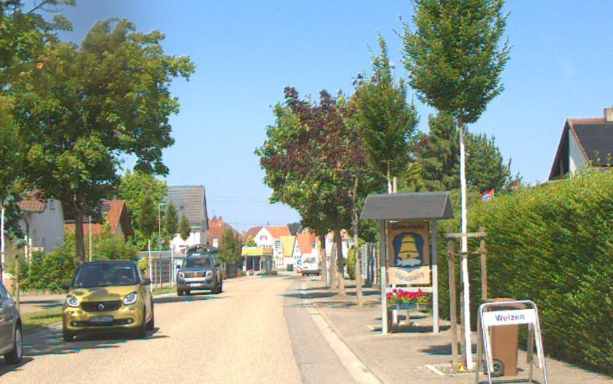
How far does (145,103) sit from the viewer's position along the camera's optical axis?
130 ft

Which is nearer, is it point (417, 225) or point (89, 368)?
point (89, 368)

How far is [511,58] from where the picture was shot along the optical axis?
15.5m

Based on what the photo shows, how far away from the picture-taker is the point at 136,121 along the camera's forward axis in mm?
39653

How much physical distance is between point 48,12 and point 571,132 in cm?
5355

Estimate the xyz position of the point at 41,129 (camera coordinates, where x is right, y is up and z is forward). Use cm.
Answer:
(-912, 203, 3894)

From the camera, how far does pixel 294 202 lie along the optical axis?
43249 millimetres

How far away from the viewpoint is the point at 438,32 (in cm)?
1543

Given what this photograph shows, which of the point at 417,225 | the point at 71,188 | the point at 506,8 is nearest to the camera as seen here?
the point at 506,8

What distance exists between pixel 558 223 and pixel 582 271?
910 millimetres

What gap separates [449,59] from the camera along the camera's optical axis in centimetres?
1529

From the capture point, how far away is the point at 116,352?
745 inches

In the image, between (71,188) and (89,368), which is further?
(71,188)

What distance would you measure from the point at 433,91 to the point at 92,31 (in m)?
26.7

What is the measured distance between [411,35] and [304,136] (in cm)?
2159

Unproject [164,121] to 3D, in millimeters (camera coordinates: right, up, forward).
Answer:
(-5404, 2546, 43100)

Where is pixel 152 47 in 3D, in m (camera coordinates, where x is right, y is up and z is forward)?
(-5.45, 4.85, 40.07)

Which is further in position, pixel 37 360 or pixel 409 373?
pixel 37 360

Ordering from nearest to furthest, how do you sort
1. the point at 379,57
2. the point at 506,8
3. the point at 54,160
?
1. the point at 506,8
2. the point at 379,57
3. the point at 54,160

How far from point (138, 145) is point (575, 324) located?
31511mm

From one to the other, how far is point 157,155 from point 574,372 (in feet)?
96.7

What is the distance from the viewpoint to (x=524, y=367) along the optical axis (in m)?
14.8

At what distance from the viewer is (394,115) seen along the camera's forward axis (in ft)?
82.3
